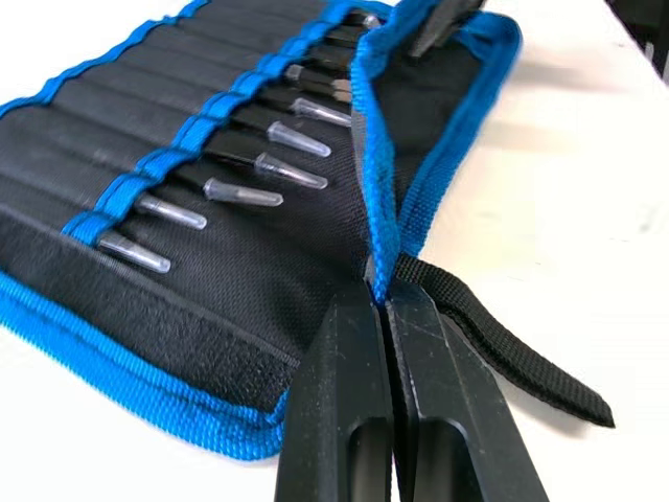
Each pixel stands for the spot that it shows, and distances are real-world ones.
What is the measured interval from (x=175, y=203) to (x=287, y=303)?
0.051 meters

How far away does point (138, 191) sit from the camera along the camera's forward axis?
0.408ft

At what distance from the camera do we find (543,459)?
0.099m

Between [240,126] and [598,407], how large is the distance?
14.3 cm

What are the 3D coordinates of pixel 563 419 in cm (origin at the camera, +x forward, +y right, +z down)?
(10.5, 6.0, 4.5)

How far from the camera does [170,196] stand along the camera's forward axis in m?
0.127

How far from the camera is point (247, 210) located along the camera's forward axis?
0.124 metres

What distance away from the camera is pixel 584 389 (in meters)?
0.107

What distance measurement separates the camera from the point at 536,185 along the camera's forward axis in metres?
0.158

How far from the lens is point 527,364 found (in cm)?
10.5

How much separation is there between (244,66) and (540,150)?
133 millimetres

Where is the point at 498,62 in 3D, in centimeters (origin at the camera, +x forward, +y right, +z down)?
(19.1, 7.7, -8.7)

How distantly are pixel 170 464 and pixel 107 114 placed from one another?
126mm

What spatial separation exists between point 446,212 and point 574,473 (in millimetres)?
84

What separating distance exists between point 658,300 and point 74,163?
0.636 ft

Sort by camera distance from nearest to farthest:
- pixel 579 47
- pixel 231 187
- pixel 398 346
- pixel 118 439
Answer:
pixel 398 346
pixel 118 439
pixel 231 187
pixel 579 47

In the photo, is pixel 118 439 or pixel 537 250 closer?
pixel 118 439

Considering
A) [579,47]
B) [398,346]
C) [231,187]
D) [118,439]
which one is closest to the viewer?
[398,346]

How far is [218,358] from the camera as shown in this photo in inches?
3.81

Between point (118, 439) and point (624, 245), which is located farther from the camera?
point (624, 245)

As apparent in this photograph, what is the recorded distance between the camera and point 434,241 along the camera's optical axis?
13.6 cm

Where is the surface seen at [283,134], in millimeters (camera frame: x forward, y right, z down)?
(145, -17, -40)
